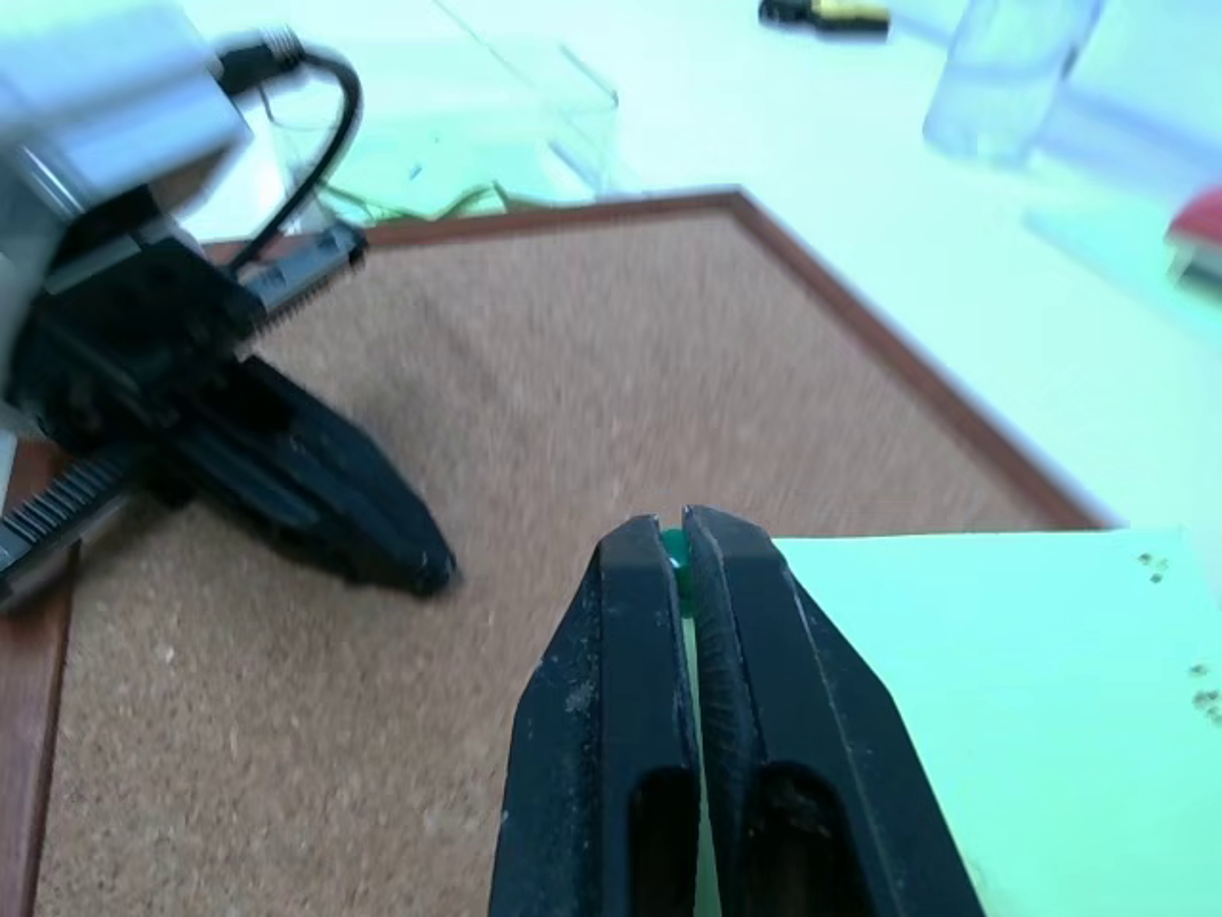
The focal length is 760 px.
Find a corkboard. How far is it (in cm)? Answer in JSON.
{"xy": [287, 740], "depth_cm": 15.9}
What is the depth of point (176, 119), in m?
0.14
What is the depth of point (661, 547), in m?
0.09
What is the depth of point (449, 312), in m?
0.28
